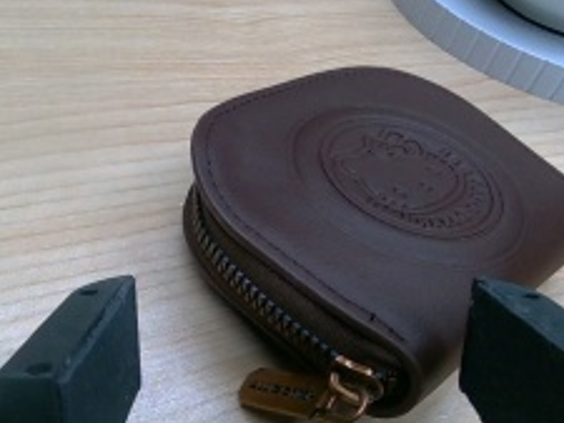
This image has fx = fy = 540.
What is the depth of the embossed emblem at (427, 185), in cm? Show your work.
Actual size ≈ 4.7 cm
Opposite edges: (325, 144), (497, 213)
Size in the image = √((497 − 325)² + (213 − 144)²) = 185 px
Depth = focal length × actual size ÷ size in the image = 540 × 4.7 ÷ 185 = 13.7 cm
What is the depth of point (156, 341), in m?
0.131
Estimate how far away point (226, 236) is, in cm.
11.9
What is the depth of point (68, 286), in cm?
13.5
